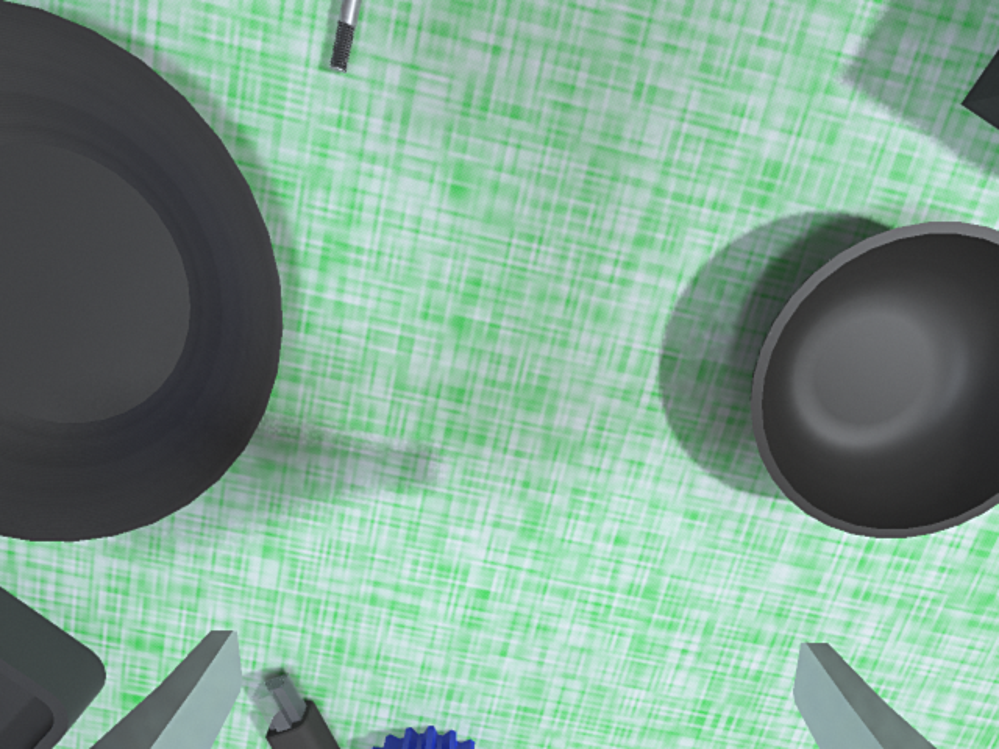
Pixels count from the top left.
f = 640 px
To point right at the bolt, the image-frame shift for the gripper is up.
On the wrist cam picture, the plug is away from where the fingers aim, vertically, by 0.090 metres down.
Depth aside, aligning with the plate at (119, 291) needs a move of 0.117 metres to the left and 0.057 metres up.
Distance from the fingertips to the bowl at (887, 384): 0.150 metres.
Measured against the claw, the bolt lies left.
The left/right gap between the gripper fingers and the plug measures 0.077 metres to the left.
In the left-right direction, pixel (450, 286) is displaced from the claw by 0.019 metres to the left.
